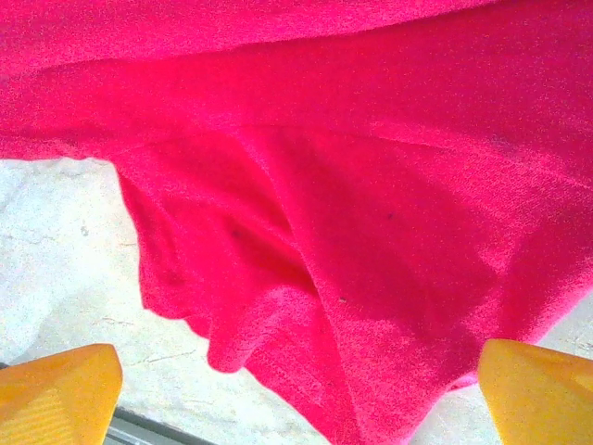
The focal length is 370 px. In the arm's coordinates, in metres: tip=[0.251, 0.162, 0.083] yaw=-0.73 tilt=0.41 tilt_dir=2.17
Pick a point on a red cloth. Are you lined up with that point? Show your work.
Red cloth: at (359, 206)
Where the gripper would land: (356, 260)
Gap right in the picture ≈ -0.002 m
Gap up in the picture ≈ 0.021 m
Picture right, in the arm's axes = (cos(yaw), sin(yaw)) = (cos(-0.73), sin(-0.73)) = (0.745, -0.667)
Picture up, in the arm's axes = (-sin(yaw), cos(yaw)) = (0.667, 0.745)
Move = gap right · picture right + gap up · picture up = -0.002 · (0.745, -0.667) + 0.021 · (0.667, 0.745) = (0.013, 0.017) m
Goal = tip + move = (0.251, 0.162) + (0.013, 0.017) = (0.264, 0.179) m
Length of the move = √(0.013² + 0.017²) = 0.021 m
Lined up (within 0.02 m)? 0.021 ≥ 0.02, so no
